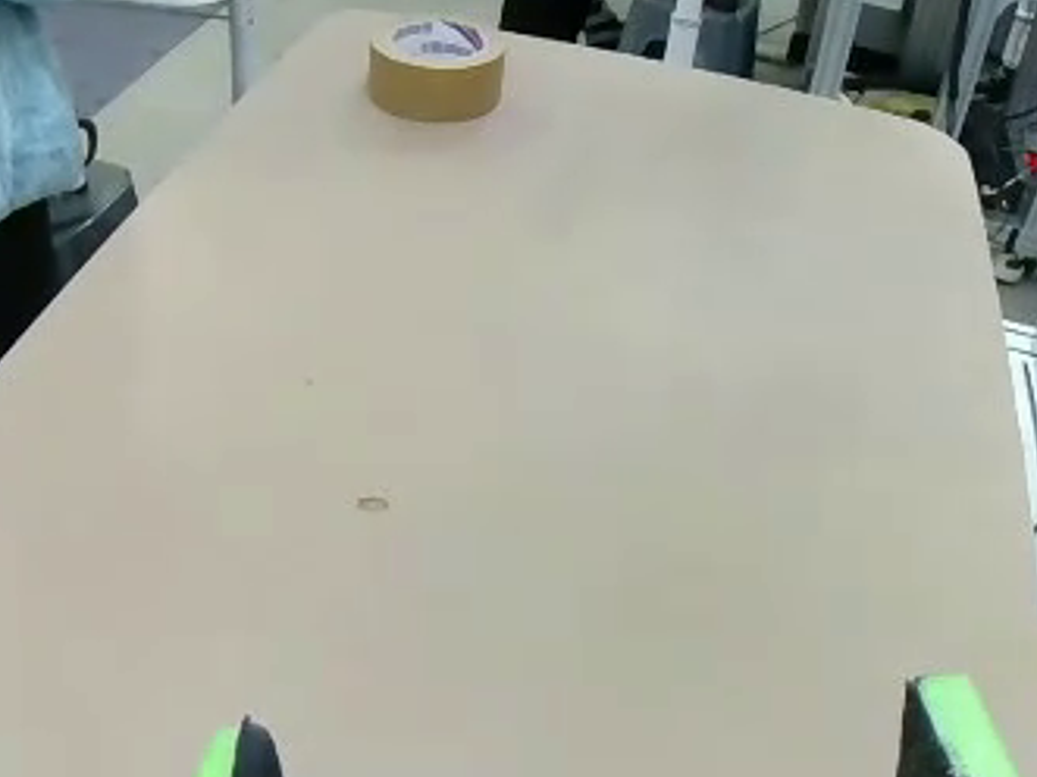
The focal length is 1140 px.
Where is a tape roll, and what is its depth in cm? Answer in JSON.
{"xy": [440, 67], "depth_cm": 81.7}
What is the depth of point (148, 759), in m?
0.447
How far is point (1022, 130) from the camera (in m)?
2.800
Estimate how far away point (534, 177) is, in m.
0.813
